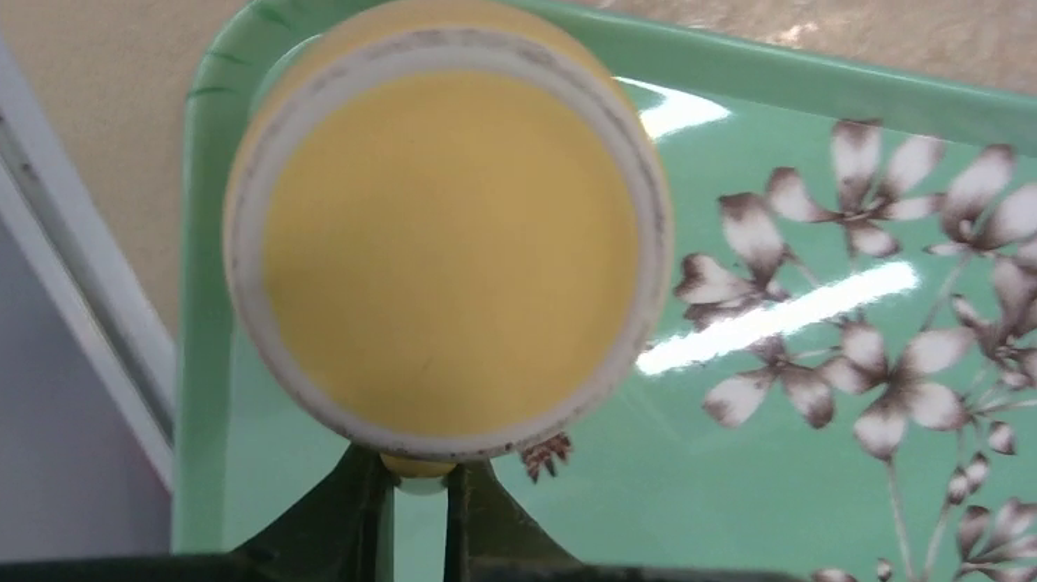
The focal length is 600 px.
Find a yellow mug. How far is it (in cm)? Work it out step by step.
Position in the image: (450, 225)
Edges: (224, 230), (672, 230)
Size in pixels = 672 - 224 = 448 px
True size ~ 6.2 cm
Distance from the camera = focal length * true size / size in pixels = 600 * 6.2 / 448 = 8.3 cm
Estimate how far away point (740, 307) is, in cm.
18.4
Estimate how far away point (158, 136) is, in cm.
16.9
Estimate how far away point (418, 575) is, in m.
0.216
